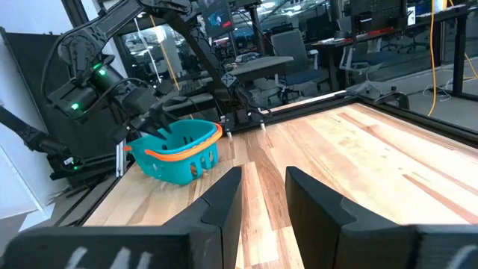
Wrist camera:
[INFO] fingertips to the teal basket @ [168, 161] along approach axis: 33.8 cm
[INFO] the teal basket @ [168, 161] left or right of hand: left
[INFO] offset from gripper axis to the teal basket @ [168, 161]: left by 16.0 cm; down by 16.5 cm
